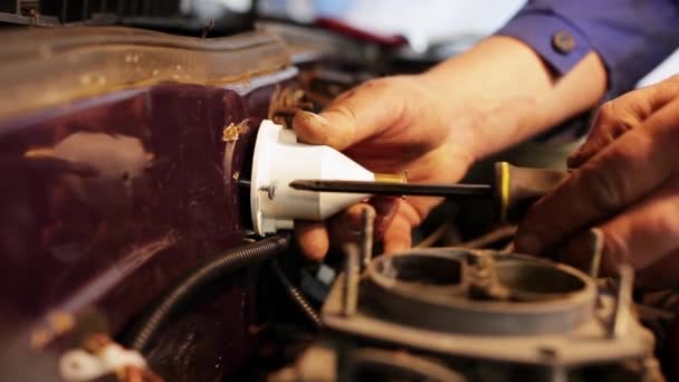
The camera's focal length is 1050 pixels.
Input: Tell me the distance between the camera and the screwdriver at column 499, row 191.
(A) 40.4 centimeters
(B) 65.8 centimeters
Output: B
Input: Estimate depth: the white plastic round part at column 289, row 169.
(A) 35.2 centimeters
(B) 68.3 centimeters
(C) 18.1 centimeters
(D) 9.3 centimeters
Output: B
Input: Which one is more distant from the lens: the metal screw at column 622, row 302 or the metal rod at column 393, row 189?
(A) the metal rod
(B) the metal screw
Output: A
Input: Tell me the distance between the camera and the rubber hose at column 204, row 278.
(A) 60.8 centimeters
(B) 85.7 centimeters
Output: A
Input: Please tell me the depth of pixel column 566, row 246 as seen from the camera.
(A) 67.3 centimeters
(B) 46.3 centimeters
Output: A
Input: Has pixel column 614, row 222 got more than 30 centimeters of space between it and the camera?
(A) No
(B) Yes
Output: B
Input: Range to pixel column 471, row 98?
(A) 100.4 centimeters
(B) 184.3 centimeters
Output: A
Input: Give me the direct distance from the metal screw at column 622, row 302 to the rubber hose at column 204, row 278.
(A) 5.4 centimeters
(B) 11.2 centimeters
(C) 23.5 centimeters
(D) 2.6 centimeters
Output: C
